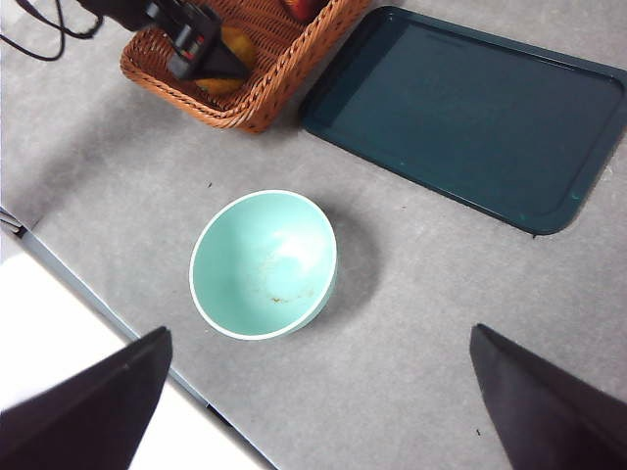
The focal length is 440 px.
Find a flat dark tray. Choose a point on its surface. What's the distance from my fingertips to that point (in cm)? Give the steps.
Where the fingertips would meet: pixel (324, 339), depth ≈ 12.3 cm
Flat dark tray: pixel (470, 112), depth ≈ 39.5 cm
Forward = object depth − fingertip depth = 39.5 − 12.3 = 27.2 cm
Right of the fingertips ≈ 13.2 cm
Down from the fingertips ≈ -13.8 cm
Total distance = √(forward² + right² + down²) = √(27.2² + 13.2² + (-13.8)²) = 33.2 cm
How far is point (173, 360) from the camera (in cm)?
38.7
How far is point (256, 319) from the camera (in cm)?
35.6
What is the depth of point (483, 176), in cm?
36.8
